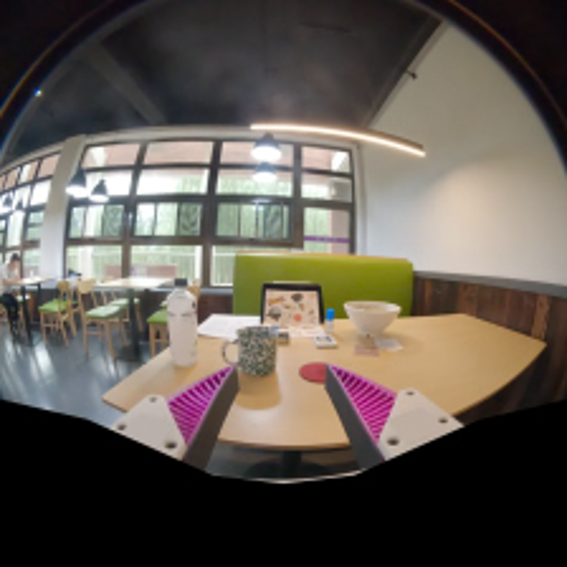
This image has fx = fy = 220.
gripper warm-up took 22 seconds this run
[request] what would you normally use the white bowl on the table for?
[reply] holding food
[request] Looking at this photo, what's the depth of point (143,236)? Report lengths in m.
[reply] 2.84 metres
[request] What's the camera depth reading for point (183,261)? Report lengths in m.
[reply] 3.03 metres
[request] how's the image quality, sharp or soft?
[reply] a bit soft and low-res
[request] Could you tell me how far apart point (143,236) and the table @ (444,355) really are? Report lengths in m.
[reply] 3.66 metres
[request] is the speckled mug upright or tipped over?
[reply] upright
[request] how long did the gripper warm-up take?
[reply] 22 seconds
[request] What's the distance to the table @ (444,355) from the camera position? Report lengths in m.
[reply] 0.51 metres
